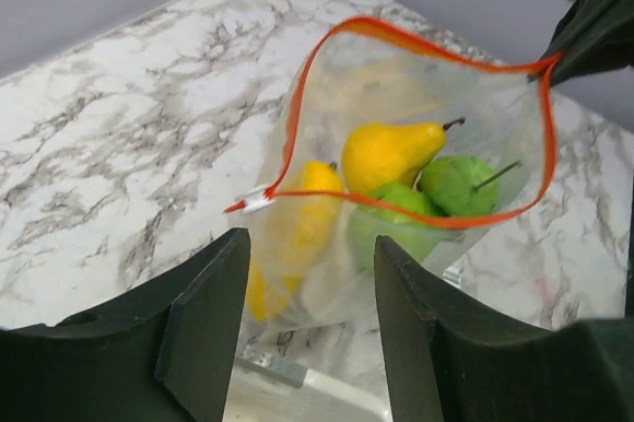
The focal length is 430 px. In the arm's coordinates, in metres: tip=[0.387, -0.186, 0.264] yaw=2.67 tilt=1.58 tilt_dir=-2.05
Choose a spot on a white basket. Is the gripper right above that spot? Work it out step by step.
White basket: at (283, 406)
Going straight down, the gripper lands at: (248, 413)
Offset right in the image ≈ 0.025 m
Offset up in the image ≈ 0.005 m
Image right, in the arm's axes = (cos(yaw), sin(yaw)) = (cos(2.67), sin(2.67)) = (-0.891, 0.454)
Image up, in the arm's axes = (-sin(yaw), cos(yaw)) = (-0.454, -0.891)
Move = offset right * image right + offset up * image up = 0.025 * (-0.891, 0.454) + 0.005 * (-0.454, -0.891) = (-0.025, 0.007) m
Target = tip + move = (0.387, -0.186) + (-0.025, 0.007) = (0.362, -0.179) m
Length of the move = sqrt((-0.025)^2 + 0.007^2) = 0.026 m
Lined up (within 0.02 m)? 0.026 >= 0.02, so no
